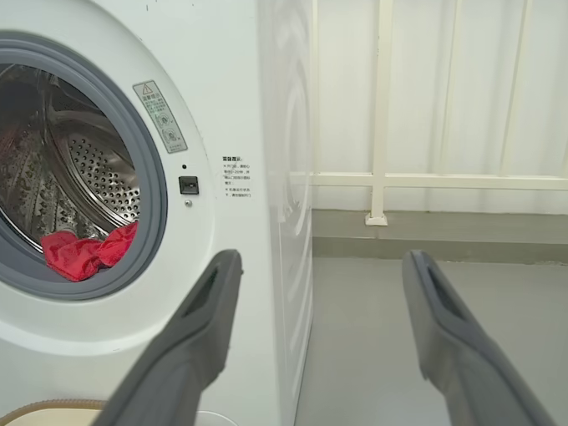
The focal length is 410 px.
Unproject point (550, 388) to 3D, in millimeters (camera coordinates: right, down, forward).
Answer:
(468, 311, 695)

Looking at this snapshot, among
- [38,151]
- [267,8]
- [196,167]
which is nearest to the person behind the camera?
[267,8]

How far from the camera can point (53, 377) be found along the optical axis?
587 mm

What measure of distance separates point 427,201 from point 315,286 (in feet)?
1.61

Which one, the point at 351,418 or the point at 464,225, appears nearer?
the point at 351,418

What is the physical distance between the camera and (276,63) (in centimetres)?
43.4

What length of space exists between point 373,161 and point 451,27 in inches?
16.80

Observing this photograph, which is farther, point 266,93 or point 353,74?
point 353,74

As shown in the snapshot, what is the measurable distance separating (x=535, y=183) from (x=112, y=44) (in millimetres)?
1141

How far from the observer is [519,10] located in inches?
40.85

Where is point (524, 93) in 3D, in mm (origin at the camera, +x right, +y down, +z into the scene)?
(697, -347, 1118)

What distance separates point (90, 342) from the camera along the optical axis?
0.57m

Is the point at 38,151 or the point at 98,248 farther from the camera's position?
the point at 38,151

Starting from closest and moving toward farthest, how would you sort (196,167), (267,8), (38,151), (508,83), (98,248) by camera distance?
(267,8) < (196,167) < (98,248) < (38,151) < (508,83)

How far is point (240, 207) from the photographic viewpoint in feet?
1.46

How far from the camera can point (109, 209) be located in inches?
32.74

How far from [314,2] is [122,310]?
89.9 centimetres

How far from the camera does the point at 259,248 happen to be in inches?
18.03

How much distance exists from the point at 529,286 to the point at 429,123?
523 millimetres

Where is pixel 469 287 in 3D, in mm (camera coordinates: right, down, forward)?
(461, 186, 997)

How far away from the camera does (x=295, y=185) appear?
0.59 m

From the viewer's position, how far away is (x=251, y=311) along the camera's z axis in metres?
0.49

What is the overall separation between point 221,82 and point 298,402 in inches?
22.23
